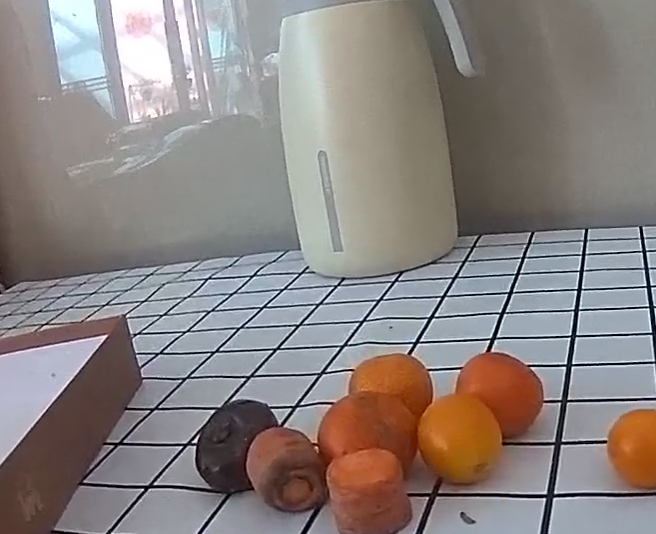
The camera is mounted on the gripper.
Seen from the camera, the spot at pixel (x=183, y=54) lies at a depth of 27.0 in.
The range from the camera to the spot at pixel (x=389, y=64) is 20.0 in.
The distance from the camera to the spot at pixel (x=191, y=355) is 18.4 in.
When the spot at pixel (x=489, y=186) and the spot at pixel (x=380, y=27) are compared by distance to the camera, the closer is the spot at pixel (x=380, y=27).
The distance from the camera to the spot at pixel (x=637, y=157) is 21.5 in.
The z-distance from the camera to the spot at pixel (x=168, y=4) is 26.6 in.
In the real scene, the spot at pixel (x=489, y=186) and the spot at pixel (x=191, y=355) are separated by 11.2 in, point to point.
